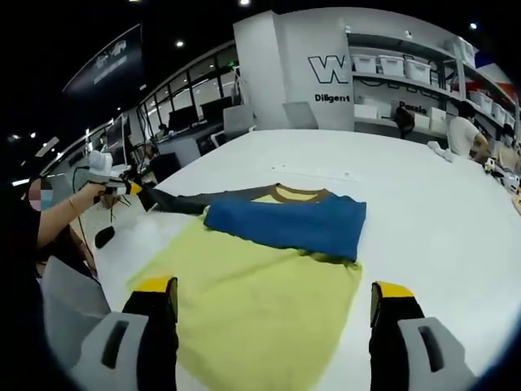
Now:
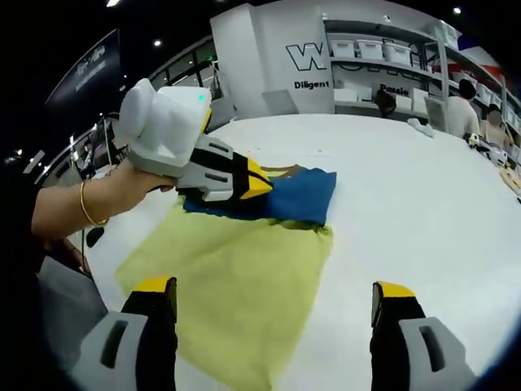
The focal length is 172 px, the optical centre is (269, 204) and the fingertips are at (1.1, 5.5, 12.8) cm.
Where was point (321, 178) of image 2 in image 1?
[351, 208]
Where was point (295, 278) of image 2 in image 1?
[324, 313]
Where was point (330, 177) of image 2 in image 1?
[360, 207]
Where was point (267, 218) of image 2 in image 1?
[296, 248]
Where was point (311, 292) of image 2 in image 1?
[339, 327]
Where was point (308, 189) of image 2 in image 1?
[338, 219]
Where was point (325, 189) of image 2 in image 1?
[355, 221]
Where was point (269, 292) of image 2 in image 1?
[296, 326]
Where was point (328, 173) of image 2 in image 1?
[358, 203]
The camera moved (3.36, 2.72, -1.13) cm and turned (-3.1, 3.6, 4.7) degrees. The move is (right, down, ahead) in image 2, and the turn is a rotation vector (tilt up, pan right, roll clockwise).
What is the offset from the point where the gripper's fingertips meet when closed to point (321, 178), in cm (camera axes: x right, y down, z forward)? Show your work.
Same point in image 1: (351, 208)
Lens distortion: too large to triangulate
Depth: about 31.6 cm
Right of the camera: about 9.8 cm
Down from the camera: about -4.8 cm
Offset = (right, down, depth) - fingertips = (9.8, -4.8, 31.6) - (1.1, 5.5, 12.8) = (8.7, -10.3, 18.8) cm
If I closed now, would that point be between the fingertips? no
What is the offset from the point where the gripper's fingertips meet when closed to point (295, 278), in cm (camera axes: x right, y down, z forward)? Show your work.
Same point in image 1: (324, 313)
Lens distortion: too large to triangulate
Depth: about 19.4 cm
Right of the camera: about 3.2 cm
Down from the camera: about 9.1 cm
Offset = (right, down, depth) - fingertips = (3.2, 9.1, 19.4) - (1.1, 5.5, 12.8) = (2.1, 3.6, 6.6) cm
If I closed now, would that point be between the fingertips? no
